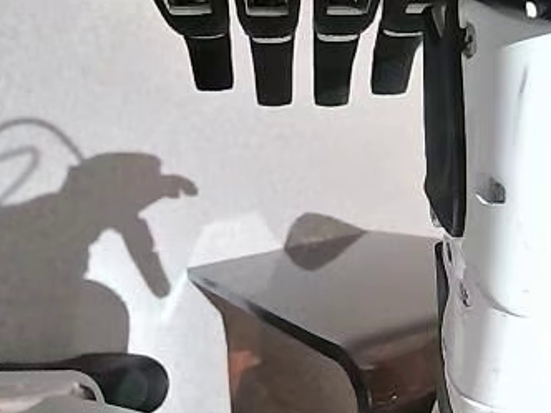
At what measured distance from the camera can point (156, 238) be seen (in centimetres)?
61.0

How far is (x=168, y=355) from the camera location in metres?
0.610

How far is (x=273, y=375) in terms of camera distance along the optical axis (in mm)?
646

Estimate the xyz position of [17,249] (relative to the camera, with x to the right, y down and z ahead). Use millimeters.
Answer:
(-255, 40, 561)

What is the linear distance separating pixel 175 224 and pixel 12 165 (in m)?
0.175

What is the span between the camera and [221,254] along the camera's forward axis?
633 mm

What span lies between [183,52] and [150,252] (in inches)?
9.29

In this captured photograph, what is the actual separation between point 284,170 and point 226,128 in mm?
88

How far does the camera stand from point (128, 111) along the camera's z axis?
23.90 inches

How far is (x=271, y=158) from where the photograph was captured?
0.660 meters

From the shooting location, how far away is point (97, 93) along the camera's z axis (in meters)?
0.595

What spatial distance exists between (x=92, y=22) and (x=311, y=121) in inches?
11.16

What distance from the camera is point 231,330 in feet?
2.081

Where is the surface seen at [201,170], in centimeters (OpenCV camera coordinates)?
(-8.5, -4.4, 63.1)

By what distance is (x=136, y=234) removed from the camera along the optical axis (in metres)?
0.603

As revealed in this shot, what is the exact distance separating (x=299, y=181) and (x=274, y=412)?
0.264m

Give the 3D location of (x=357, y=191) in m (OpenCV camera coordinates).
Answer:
(0.107, -0.020, 0.697)
